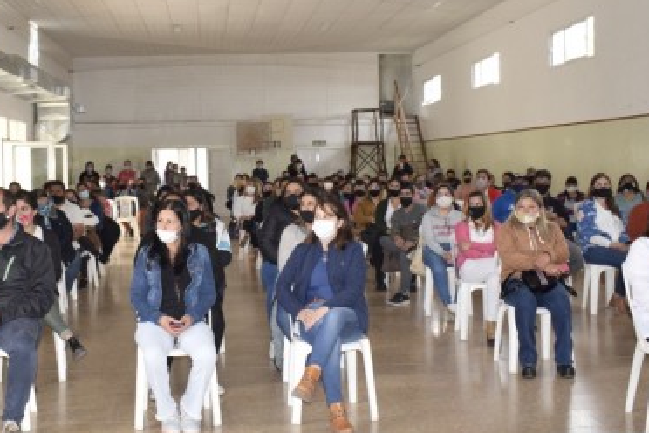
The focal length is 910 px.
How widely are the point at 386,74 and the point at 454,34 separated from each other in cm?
450

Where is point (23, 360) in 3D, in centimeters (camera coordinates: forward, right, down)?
(457, -154, 74)

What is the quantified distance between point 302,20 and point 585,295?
11.2 meters

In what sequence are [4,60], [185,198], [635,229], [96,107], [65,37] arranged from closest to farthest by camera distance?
[185,198] → [635,229] → [4,60] → [65,37] → [96,107]

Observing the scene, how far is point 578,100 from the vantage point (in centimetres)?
1456

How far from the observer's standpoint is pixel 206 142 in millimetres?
23983

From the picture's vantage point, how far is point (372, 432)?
190 inches

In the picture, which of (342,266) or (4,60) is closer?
(342,266)

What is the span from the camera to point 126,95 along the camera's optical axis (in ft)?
77.5

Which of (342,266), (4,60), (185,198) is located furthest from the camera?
(4,60)

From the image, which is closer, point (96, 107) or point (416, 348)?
point (416, 348)

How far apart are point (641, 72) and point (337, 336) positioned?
9.03 m

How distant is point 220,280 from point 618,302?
4.46m

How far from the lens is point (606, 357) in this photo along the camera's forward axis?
6665mm

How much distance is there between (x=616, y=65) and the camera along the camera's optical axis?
520 inches

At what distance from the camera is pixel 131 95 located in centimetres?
2363

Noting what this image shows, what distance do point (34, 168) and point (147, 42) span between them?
14.1 ft

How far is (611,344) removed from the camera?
7.11 metres

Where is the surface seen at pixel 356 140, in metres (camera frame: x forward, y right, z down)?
(24.37, 0.83, -2.01)

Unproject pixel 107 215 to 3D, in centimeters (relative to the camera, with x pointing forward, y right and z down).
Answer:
(1160, -280, -1)

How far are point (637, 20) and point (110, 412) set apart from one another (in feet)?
32.3

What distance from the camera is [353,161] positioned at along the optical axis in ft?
79.7

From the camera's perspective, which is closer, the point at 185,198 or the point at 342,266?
the point at 342,266
